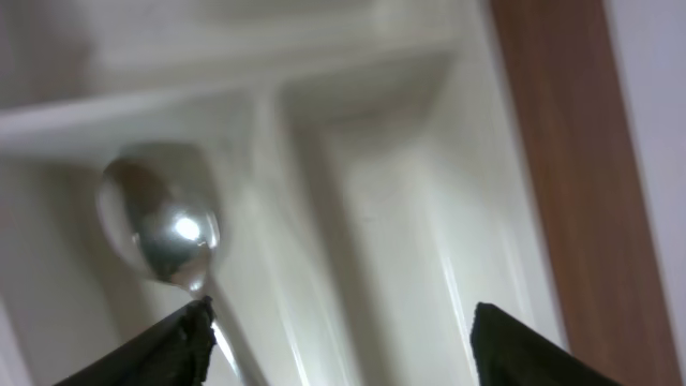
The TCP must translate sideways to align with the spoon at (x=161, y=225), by 83 millimetres to the left.
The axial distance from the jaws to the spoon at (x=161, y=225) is 67 millimetres.
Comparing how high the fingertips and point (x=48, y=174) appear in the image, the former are lower.
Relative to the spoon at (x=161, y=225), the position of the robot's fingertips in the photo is lower.
